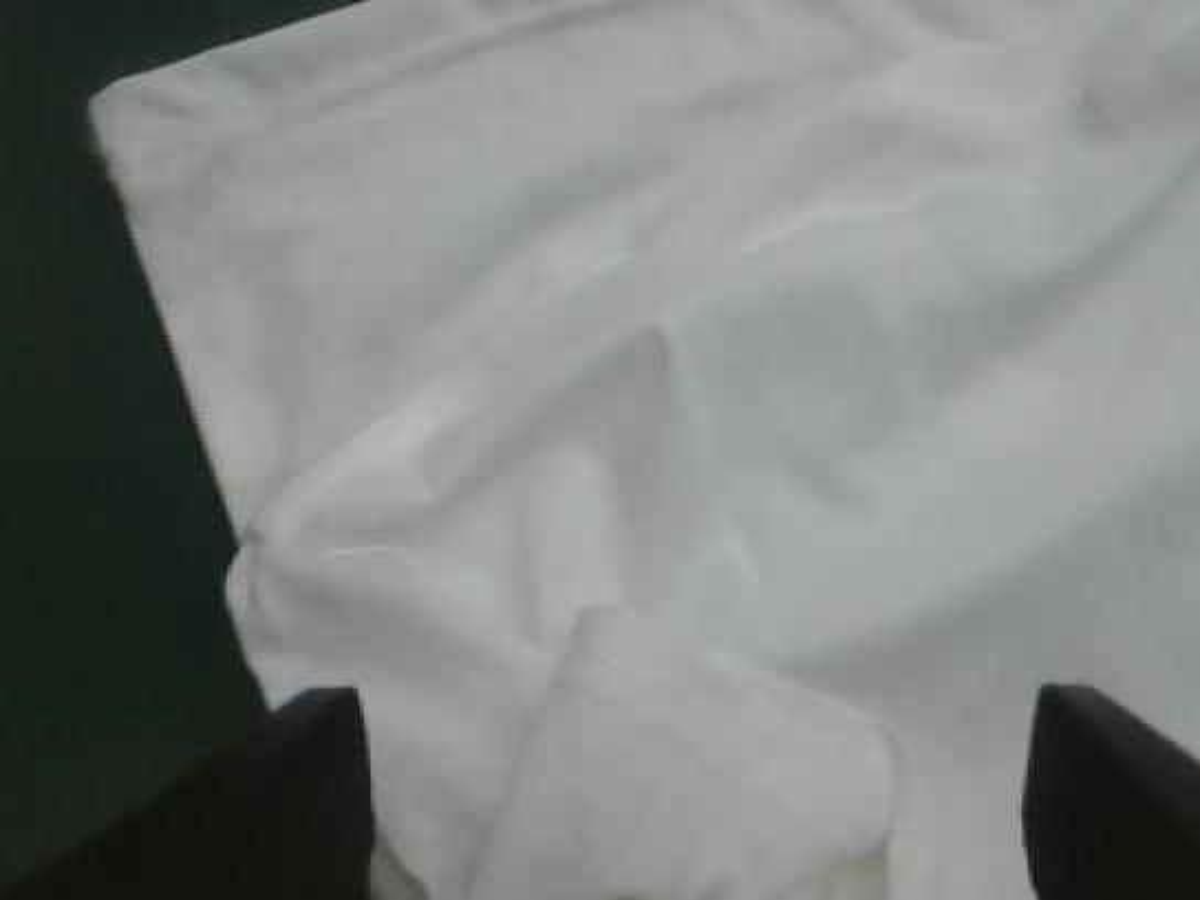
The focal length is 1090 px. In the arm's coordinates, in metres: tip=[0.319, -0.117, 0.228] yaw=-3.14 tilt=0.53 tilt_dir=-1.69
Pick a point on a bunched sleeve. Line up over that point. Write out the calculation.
Bunched sleeve: pixel (665, 815)
Going straight down, the gripper lands at: (671, 709)
Error right in the picture ~ -0.002 m
Error up in the picture ~ -0.020 m
Picture right, in the arm's axes = (cos(yaw), sin(yaw)) = (cos(-3.14), sin(-3.14)) = (-1.000, -0.002)
Picture up, in the arm's axes = (-sin(yaw), cos(yaw)) = (0.002, -1.000)
Move = error right * picture right + error up * picture up = -0.002 * (-1.000, -0.002) + (-0.020) * (0.002, -1.000) = (0.002, 0.020) m
New position = tip + move = (0.319, -0.117) + (0.002, 0.020) = (0.321, -0.097) m
Distance to move = sqrt(0.002**2 + 0.020**2) = 0.02010 m
Lined up before moving (within 0.02 m)? 0.02010 >= 0.02, so no
